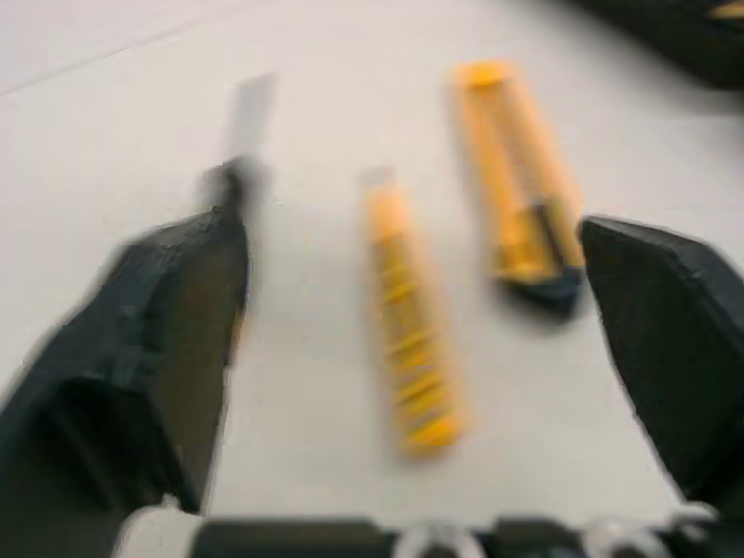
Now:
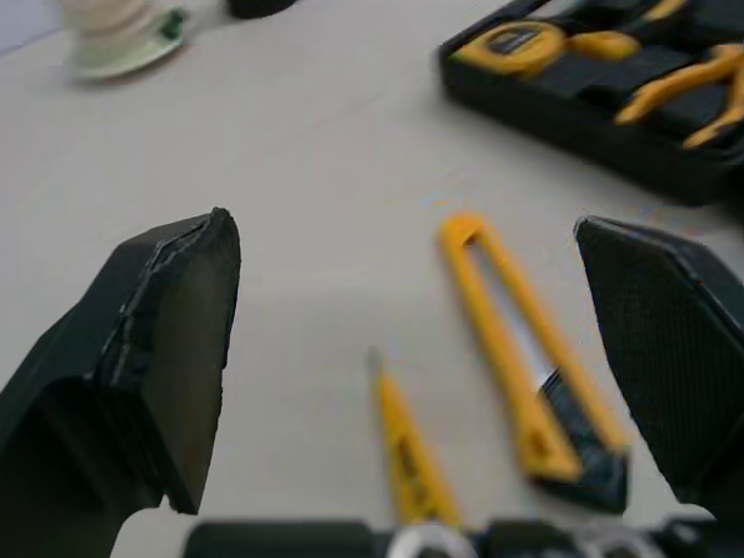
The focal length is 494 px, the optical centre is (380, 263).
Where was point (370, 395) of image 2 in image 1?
[358, 200]
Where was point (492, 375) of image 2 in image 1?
[475, 199]
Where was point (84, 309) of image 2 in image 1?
on the gripper
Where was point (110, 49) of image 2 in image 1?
out of view
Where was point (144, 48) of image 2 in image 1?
out of view
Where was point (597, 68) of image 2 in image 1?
out of view
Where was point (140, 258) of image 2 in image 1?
on the gripper
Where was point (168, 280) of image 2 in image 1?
on the gripper
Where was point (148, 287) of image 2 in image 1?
on the gripper
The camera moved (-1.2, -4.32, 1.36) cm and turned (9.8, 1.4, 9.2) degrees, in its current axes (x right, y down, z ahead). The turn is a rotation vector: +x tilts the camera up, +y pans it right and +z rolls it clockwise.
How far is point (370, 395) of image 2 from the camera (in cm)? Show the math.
In image 1: (358, 200)
Lens distortion: small
With the camera's turn undone = (358, 200) rotated by (-9.8, -1.4, -9.2) degrees = (343, 290)
Disparity in y = 290 − 395 = -105 px
Pixels from centre = 290 − 263 = 27 px
Depth = (focal length × move down − pixels from centre × move ahead) / disparity = (494 × (-4.32) − 27 × 1.36) / (-105) = (-2134.08 − 36.72) / (-105) = -2170.8 / (-105) = 20.7 cm
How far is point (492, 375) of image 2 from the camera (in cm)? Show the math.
In image 1: (475, 199)
Lens distortion: small
With the camera's turn undone = (475, 199) rotated by (-9.8, -1.4, -9.2) degrees = (457, 270)
Disparity in y = 270 − 375 = -105 px
Pixels from centre = 270 − 263 = 7 px
Depth = (focal length × move down − pixels from centre × move ahead) / disparity = (494 × (-4.32) − 7 × 1.36) / (-105) = (-2134.08 − 9.52) / (-105) = -2143.6 / (-105) = 20.4 cm
